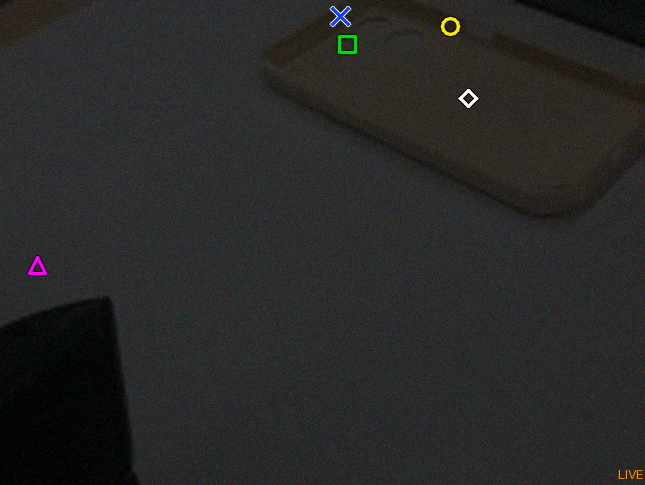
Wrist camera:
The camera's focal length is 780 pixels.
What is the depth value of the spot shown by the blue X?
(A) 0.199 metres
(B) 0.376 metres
(B)
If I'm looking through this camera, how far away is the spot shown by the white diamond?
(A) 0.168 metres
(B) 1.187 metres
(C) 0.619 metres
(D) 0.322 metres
(D)
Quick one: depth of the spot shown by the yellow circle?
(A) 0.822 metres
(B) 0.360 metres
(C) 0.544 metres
(B)
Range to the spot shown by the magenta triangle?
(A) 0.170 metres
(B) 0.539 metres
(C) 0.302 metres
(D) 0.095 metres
(C)
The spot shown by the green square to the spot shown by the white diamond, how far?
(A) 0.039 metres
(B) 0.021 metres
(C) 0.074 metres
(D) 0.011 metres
(C)
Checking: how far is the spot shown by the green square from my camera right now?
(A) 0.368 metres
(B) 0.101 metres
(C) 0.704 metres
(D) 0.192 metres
(A)
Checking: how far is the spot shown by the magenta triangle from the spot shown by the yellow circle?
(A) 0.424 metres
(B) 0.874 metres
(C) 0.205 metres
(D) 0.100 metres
(C)
